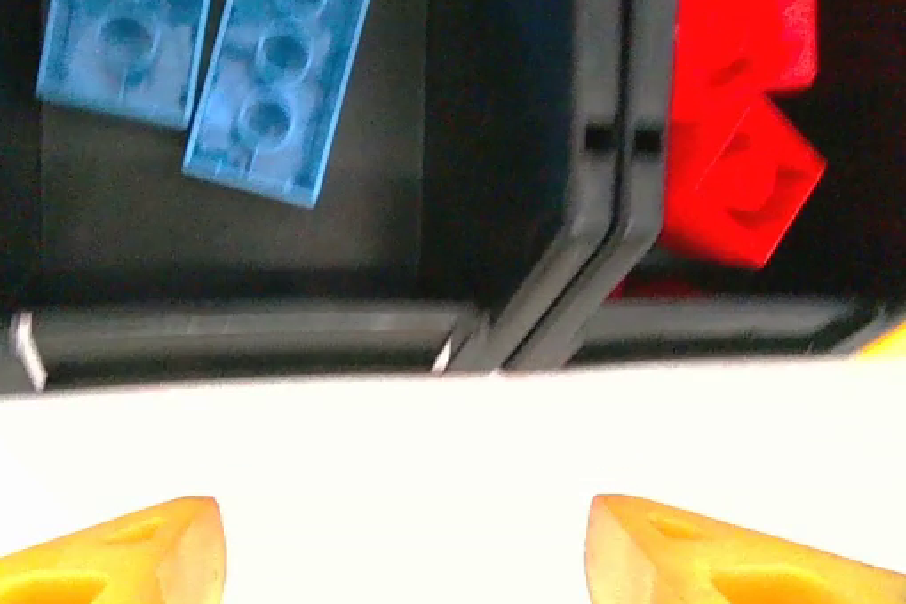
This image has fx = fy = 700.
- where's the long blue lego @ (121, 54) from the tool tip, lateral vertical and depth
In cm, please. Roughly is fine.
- Move the gripper 6 cm left, 5 cm up and 9 cm forward.
